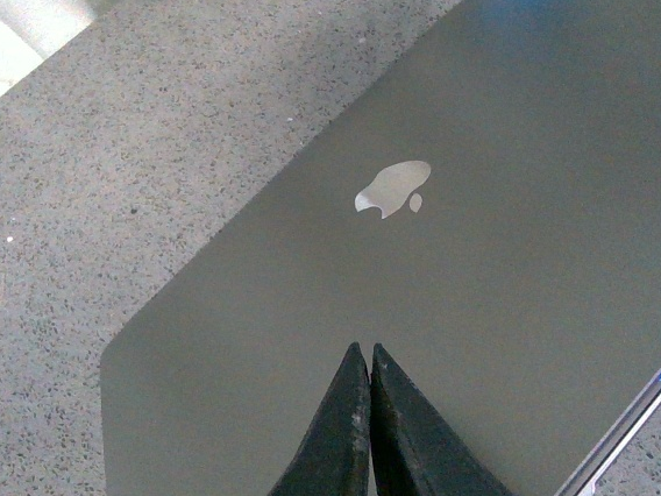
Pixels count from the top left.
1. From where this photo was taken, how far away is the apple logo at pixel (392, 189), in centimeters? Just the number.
25.3
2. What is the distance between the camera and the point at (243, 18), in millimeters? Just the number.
335
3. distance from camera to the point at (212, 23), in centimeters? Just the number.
33.8
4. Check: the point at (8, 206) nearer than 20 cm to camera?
no
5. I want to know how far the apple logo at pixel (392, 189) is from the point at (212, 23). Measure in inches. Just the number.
7.7
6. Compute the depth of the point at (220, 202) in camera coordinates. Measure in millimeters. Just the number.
280
